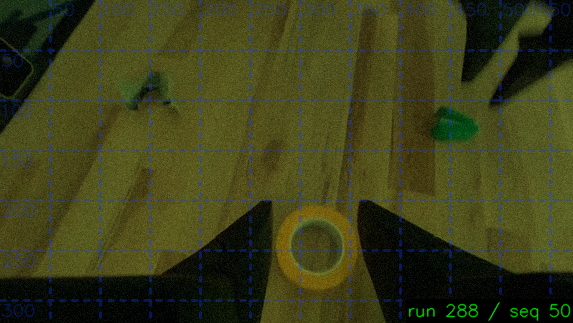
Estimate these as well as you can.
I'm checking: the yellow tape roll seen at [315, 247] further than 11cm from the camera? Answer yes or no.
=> yes
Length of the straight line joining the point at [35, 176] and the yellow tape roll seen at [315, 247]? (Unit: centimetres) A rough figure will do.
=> 25cm
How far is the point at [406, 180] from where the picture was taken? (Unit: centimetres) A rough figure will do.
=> 27cm
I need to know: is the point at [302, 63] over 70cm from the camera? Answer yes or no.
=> no
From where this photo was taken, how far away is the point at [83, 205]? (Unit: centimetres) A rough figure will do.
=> 25cm
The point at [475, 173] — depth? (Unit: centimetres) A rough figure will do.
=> 27cm
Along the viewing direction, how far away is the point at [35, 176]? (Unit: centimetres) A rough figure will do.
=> 25cm
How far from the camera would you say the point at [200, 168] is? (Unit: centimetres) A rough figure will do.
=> 26cm
